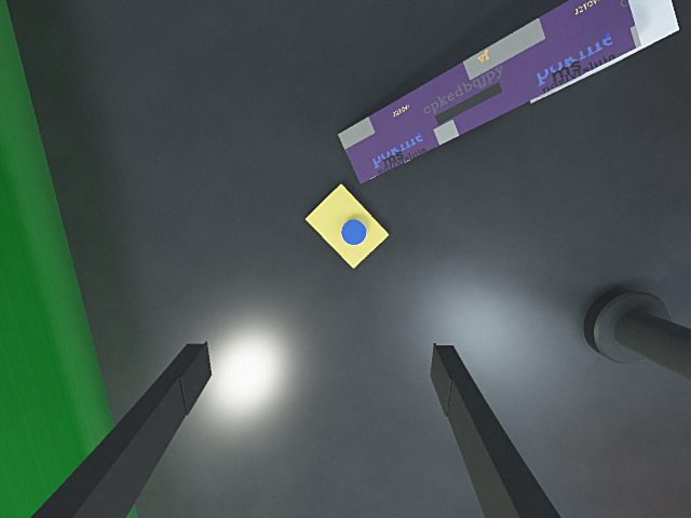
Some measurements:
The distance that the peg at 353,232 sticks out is 1 centimeter.
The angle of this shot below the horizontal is 80 degrees.
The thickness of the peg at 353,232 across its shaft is 3 centimeters.
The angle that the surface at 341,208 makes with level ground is 0 degrees.
